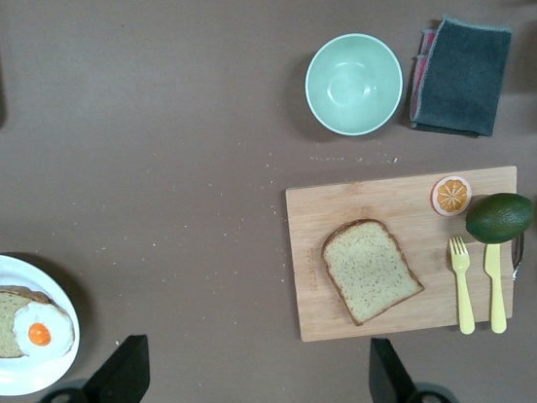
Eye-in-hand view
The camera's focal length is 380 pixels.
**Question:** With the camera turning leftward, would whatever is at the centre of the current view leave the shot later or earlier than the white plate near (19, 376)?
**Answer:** earlier

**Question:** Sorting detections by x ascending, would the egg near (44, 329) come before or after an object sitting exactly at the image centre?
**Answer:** before

